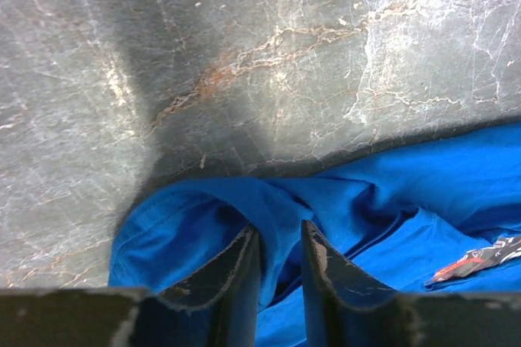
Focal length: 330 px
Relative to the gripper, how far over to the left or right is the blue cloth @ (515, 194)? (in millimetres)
167 millimeters to the right.
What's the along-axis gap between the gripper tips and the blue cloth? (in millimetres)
60 millimeters.
